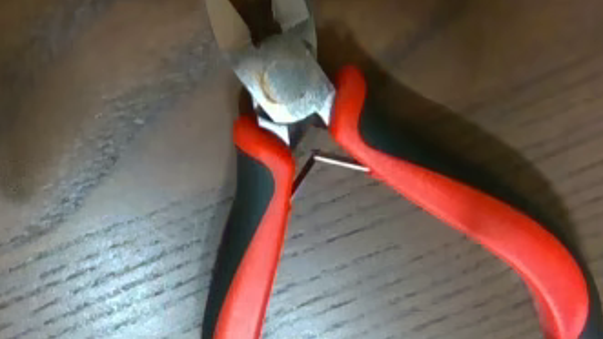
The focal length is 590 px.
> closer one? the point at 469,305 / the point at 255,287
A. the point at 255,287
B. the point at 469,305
A
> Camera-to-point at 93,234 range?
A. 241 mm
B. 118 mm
B
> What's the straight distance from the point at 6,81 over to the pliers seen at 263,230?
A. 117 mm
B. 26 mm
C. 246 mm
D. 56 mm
D
